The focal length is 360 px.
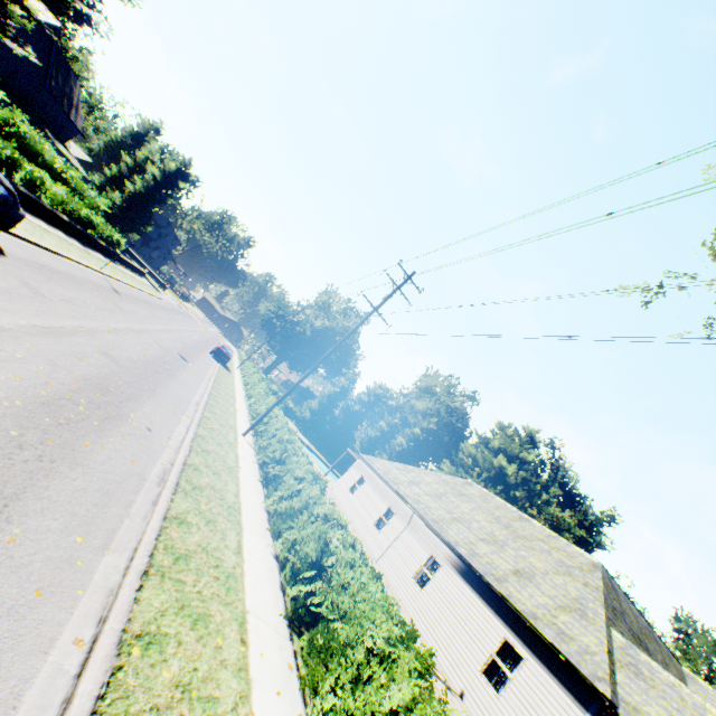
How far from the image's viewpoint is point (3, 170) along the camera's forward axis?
1566 cm

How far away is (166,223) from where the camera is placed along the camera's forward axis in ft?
260

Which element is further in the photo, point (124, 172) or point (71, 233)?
point (124, 172)

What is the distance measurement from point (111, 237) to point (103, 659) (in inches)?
1284

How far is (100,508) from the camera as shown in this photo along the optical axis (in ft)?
17.2

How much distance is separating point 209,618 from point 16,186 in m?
20.5

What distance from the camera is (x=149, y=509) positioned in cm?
624

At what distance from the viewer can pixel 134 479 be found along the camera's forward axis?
662cm

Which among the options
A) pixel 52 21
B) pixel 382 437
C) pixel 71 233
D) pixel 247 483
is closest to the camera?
pixel 247 483

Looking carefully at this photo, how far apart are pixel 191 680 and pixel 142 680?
679 millimetres

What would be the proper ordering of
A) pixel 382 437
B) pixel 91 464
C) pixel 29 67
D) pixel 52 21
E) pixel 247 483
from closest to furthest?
pixel 91 464 → pixel 247 483 → pixel 52 21 → pixel 29 67 → pixel 382 437

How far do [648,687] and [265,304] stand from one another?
2697 inches

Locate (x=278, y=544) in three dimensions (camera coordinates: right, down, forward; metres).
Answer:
(-1.97, 4.58, 8.80)

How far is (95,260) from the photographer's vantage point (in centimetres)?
2262

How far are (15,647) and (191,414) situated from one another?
34.6ft

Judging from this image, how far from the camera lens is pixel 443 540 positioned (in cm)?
1697

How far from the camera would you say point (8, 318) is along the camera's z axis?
297 inches

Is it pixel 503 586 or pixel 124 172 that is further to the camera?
pixel 124 172

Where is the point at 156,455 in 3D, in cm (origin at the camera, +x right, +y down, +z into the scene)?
(-456, 221, 809)

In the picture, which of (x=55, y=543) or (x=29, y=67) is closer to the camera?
(x=55, y=543)

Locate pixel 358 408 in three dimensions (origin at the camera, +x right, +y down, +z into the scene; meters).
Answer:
(0.08, 7.63, 53.69)

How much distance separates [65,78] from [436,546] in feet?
203

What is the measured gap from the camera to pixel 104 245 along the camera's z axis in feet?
88.9
